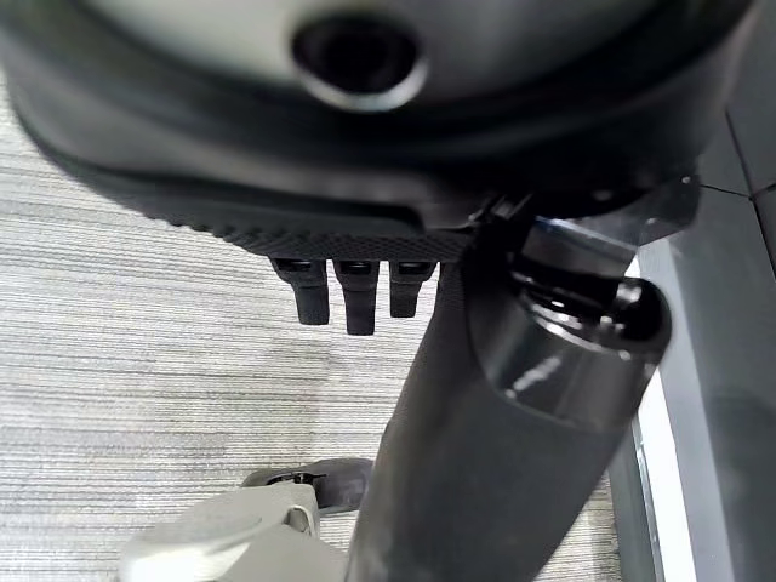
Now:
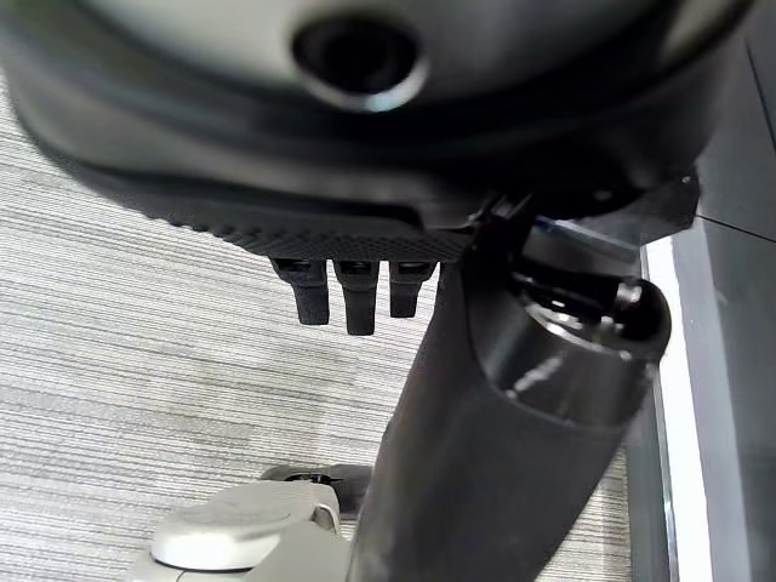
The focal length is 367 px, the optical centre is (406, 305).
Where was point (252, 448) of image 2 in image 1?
[230, 455]
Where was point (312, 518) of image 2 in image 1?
[285, 521]
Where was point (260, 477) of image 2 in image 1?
[241, 483]
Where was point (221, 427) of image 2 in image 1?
[195, 439]
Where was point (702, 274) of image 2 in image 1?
hidden
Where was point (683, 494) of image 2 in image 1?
[655, 445]
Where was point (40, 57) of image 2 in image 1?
on the gripper
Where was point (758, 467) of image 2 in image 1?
[724, 411]
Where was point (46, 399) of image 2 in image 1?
[7, 433]
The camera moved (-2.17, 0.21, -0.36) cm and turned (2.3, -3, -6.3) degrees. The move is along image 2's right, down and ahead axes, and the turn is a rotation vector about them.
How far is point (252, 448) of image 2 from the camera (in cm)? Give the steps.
Match in image 1: (230, 455)
Lens distortion: small
Corrected for the turn = (230, 455) rotated by (-2.3, 3, 6.3) degrees = (235, 449)
Disparity in x = 235 - 252 = -17 px
Pixels from centre = 235 - 406 = -171 px
Depth = (focal length * move right - pixels from centre * move ahead) / disparity = (367 * (-2.17) - (-171) * (-0.36)) / (-17) = (-796.39 - 61.56) / (-17) = -857.95 / (-17) = 50.5 cm
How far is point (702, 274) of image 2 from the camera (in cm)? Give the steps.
Match in image 1: hidden, so can't triangulate
Depth by eye: about 63.0 cm
